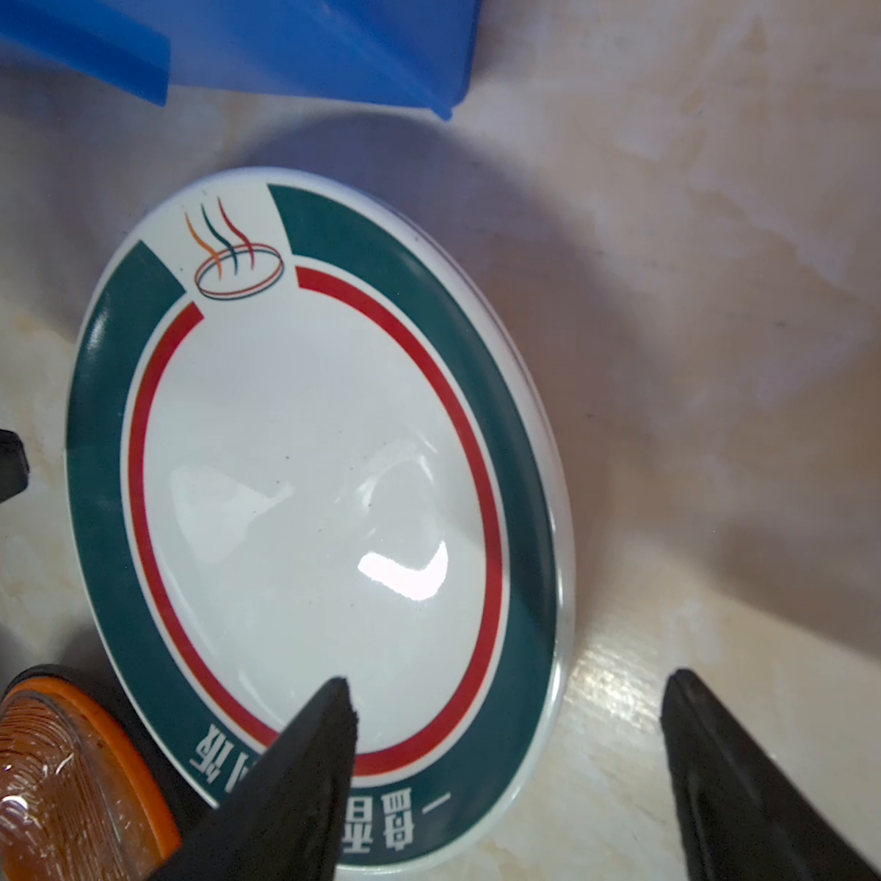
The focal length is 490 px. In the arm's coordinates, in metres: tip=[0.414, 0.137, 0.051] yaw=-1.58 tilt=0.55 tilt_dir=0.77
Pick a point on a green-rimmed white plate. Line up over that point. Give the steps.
Green-rimmed white plate: pixel (319, 490)
Spot straight below the gripper: (536, 650)
Offset right in the picture ≈ -0.072 m
Offset up in the picture ≈ 0.026 m
Picture right, in the arm's axes = (cos(yaw), sin(yaw)) = (cos(-1.58), sin(-1.58)) = (-0.009, -1.000)
Picture up, in the arm's axes = (-sin(yaw), cos(yaw)) = (1.000, -0.009)
Move = offset right * picture right + offset up * picture up = -0.072 * (-0.009, -1.000) + 0.026 * (1.000, -0.009) = (0.027, 0.072) m
Goal = tip + move = (0.414, 0.137) + (0.027, 0.072) = (0.441, 0.209) m
Distance to move = sqrt(0.027^2 + 0.072^2) = 0.077 m
Already lined up (within 0.02 m)? 0.077 >= 0.02, so no
